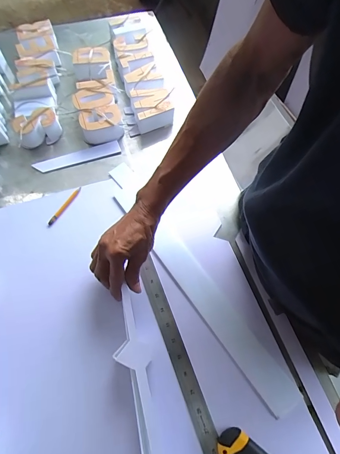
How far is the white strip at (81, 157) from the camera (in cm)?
59.3
